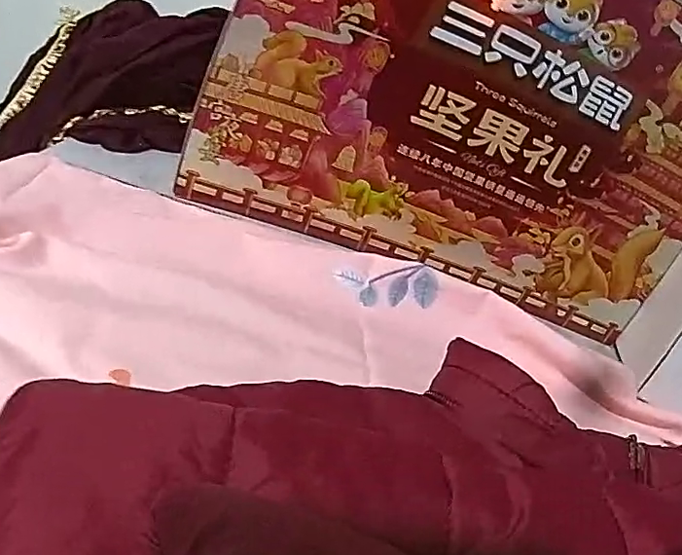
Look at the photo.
Which is at less depth: point (528, 343) or point (663, 483)? -> point (663, 483)
Give the depth of point (43, 17) relative to the camera. Measure in inches. Roughly is fine. -> 22
From where this photo was taken, how far away is point (13, 364)? Measure in inches. Roughly is fine. -> 8
Not the pixel distance, the real one: how far is point (663, 483) from point (13, 364)? Measure in inches. Roughly is fine. -> 12
how far apart point (190, 142) and point (528, 343)
Measure in inches. Roughly is fine. -> 11
Report the point-to-point distance between point (665, 441) and point (43, 17). Measure in inches. Roughly is fine. -> 28
Could you estimate how far point (190, 142) is from the camera? Measure in inches. Roughly is fine. -> 17
